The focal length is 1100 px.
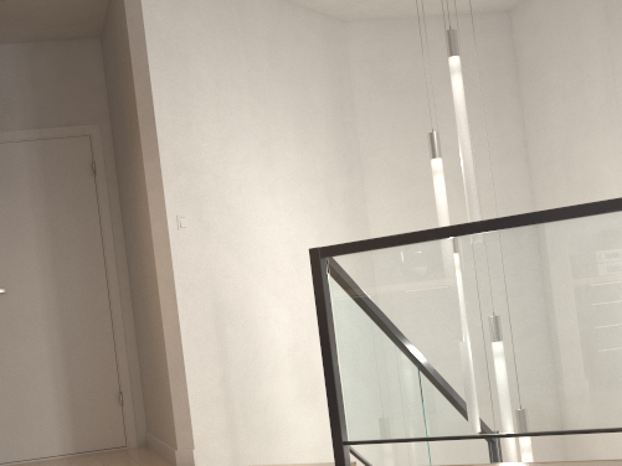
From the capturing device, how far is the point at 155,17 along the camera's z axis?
5824 mm

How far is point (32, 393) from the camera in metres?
6.90

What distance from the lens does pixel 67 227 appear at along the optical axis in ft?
23.2

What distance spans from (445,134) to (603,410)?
12.3 feet

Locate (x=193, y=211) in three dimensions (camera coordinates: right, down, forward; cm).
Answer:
(-63, -11, 585)

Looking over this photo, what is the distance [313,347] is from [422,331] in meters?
2.06

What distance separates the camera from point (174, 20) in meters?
5.97

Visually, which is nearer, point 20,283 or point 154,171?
point 154,171

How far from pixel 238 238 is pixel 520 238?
2083 mm

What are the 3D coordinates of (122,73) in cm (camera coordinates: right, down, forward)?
(-107, -90, 624)

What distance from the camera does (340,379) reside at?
5.01 m

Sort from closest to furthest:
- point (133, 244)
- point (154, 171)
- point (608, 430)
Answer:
point (608, 430), point (154, 171), point (133, 244)

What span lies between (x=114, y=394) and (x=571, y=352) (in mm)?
3538

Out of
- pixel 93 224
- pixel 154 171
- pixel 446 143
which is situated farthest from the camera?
pixel 446 143

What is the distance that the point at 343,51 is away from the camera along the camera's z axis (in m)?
7.64

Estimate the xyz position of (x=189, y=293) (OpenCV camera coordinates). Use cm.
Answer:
(-64, 31, 571)

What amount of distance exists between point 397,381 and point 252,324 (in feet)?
5.12

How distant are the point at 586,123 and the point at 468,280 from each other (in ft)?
9.39

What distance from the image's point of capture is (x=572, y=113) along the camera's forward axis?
729 centimetres

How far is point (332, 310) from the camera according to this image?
16.4ft

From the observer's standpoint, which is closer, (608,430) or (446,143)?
(608,430)

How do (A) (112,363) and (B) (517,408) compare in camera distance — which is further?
(A) (112,363)

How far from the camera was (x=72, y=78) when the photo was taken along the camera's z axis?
283 inches
